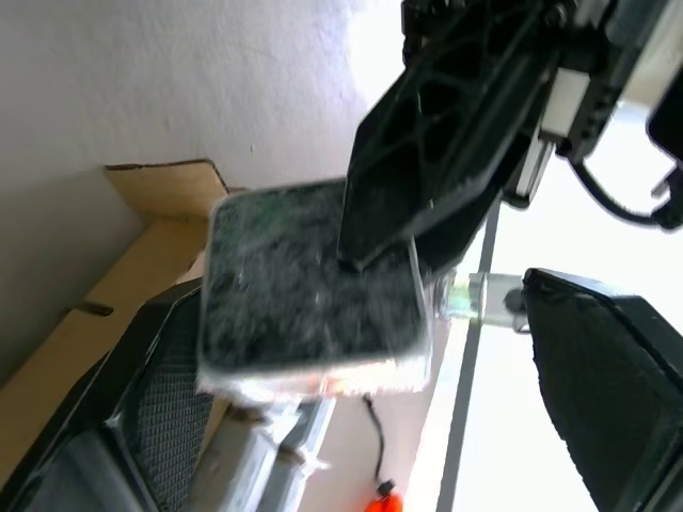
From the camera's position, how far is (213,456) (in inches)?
6.51

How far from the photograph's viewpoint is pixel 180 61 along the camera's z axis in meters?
0.178

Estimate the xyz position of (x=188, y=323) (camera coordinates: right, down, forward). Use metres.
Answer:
(-0.028, 0.013, 0.079)

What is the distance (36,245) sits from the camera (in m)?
0.132

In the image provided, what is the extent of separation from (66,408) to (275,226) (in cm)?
4.8

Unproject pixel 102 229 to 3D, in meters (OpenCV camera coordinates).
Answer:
(-0.084, -0.009, 0.151)

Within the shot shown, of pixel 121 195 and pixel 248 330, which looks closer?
pixel 248 330

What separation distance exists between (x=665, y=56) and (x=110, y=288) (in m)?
0.174

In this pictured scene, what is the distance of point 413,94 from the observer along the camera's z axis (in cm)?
8.0

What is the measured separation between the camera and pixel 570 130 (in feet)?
0.370

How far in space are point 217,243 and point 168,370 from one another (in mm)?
28

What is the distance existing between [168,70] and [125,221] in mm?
65

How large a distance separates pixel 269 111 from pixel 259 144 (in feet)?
0.069

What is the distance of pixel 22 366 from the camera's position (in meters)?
0.131

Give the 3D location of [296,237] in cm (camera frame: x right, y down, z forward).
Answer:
(-0.8, -0.4, 8.6)

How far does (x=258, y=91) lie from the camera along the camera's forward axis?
0.224m

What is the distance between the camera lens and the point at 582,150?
0.117 m

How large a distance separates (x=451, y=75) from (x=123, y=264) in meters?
0.131

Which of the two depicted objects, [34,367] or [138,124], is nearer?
[34,367]

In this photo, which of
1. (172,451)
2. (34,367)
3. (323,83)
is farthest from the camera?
(323,83)

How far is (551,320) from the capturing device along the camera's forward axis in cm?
8.7

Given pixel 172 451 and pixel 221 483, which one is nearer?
pixel 172 451

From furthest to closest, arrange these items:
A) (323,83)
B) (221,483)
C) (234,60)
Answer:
(323,83) > (234,60) > (221,483)
